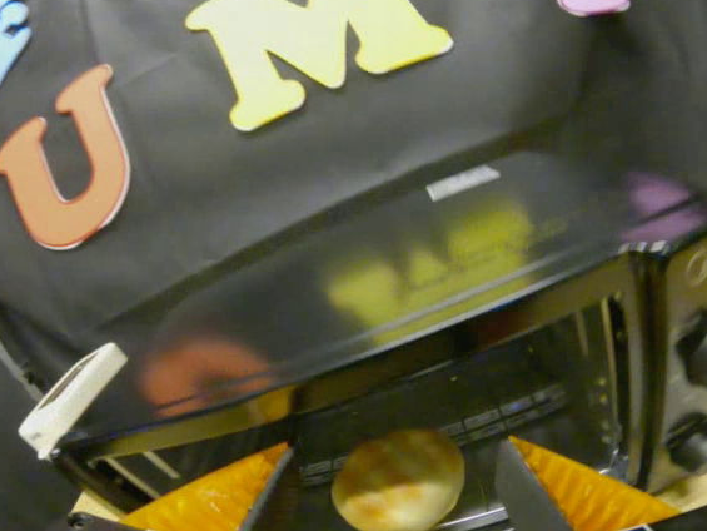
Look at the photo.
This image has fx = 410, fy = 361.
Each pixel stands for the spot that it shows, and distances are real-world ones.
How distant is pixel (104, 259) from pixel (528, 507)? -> 26.0 inches
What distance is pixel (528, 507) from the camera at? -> 3.9 inches
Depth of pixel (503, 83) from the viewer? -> 19.3 inches
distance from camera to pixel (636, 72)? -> 18.2 inches
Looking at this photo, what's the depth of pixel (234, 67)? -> 20.5 inches
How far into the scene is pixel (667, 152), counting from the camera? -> 19.4 inches
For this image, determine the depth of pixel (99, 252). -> 21.9 inches
